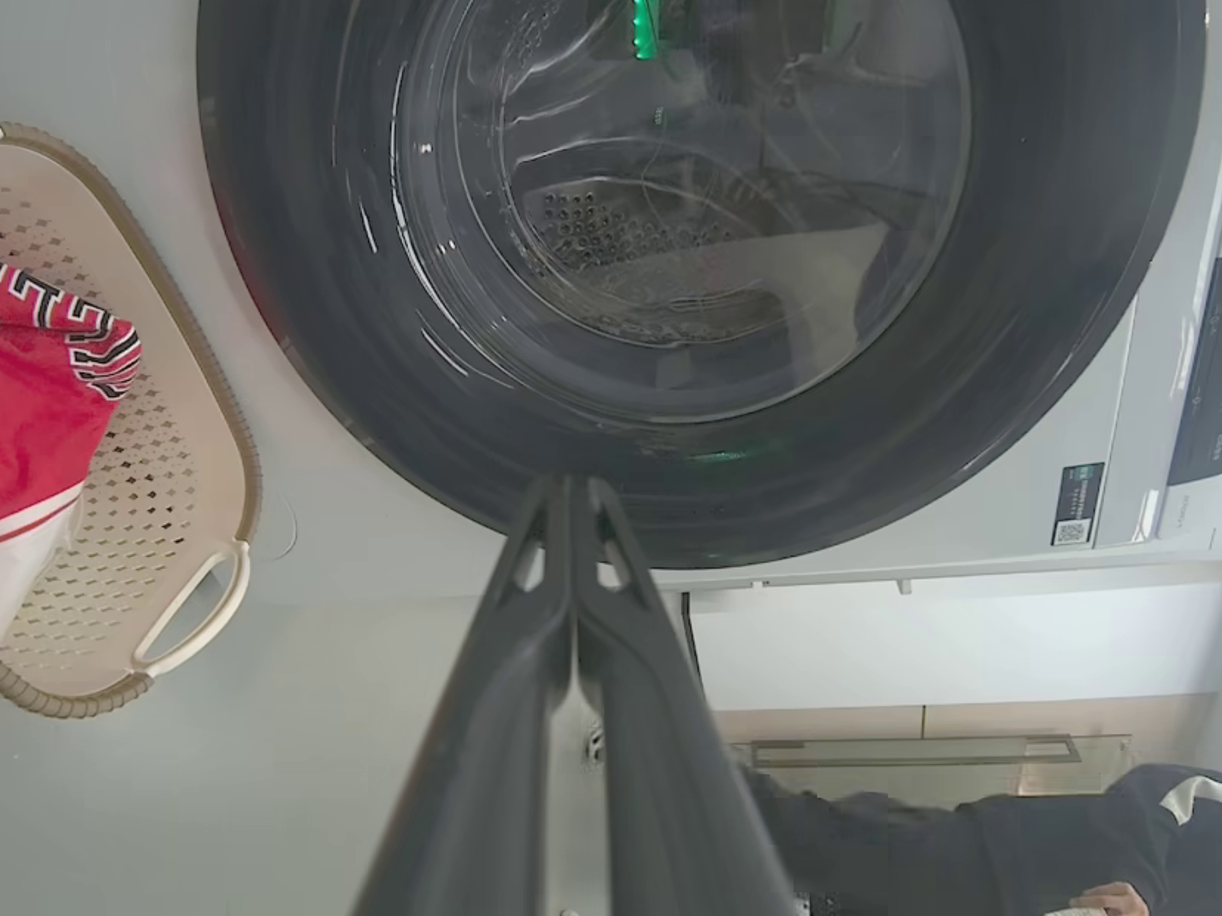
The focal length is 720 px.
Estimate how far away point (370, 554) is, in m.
0.50
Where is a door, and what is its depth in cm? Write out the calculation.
Position in the image: (321, 223)
Edges: (220, 210), (1171, 210)
Size in the image = 1171 − 220 = 951 px
Real size ≈ 41.9 cm
Depth = focal length × real size ÷ size in the image = 720 × 41.9 ÷ 951 = 31.7 cm
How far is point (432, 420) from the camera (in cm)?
38.1
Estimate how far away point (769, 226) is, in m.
0.36
